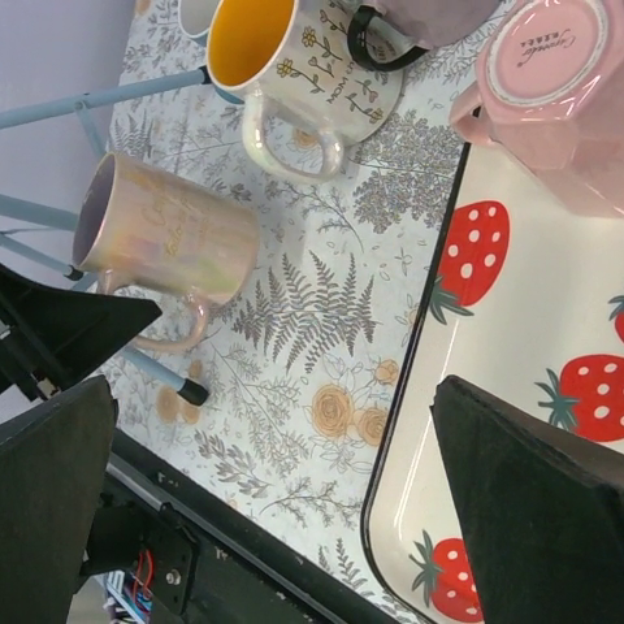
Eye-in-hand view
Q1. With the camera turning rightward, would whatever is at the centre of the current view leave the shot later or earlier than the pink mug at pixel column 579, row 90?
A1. earlier

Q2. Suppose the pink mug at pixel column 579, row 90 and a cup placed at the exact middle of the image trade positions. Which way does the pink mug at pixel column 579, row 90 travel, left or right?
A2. left

